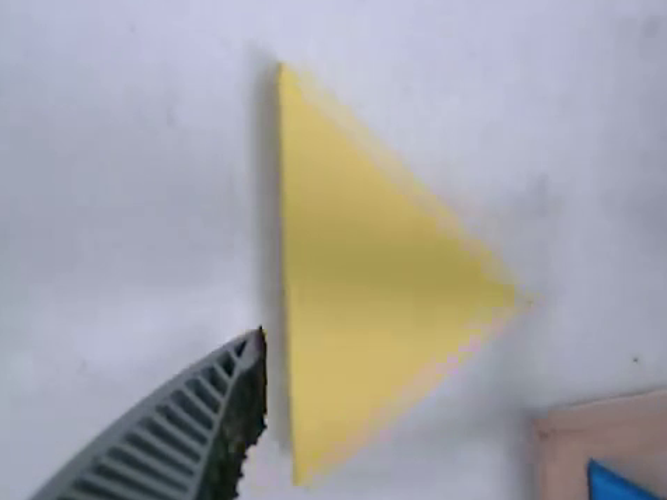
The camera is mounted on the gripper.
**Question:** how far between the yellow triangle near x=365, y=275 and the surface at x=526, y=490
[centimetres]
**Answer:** 7.5cm

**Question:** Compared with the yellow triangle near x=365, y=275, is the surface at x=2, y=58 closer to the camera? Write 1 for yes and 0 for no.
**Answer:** 1

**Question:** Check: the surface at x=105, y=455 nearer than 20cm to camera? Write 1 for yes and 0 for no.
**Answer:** 1

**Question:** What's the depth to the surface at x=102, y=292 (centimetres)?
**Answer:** 13.2cm

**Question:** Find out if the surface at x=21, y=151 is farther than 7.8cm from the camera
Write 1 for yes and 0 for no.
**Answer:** 1

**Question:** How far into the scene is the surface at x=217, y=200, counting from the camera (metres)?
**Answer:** 0.124m

